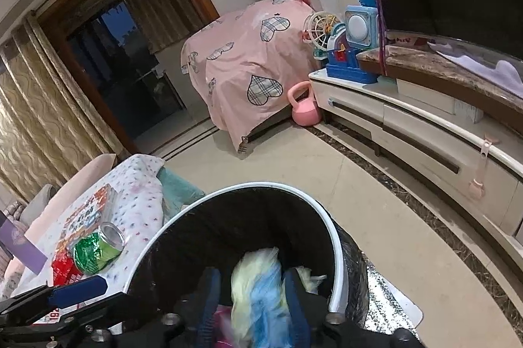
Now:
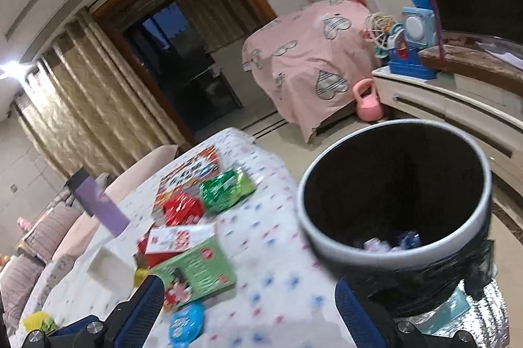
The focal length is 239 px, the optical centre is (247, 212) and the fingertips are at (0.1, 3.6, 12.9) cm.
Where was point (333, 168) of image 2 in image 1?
[182, 236]
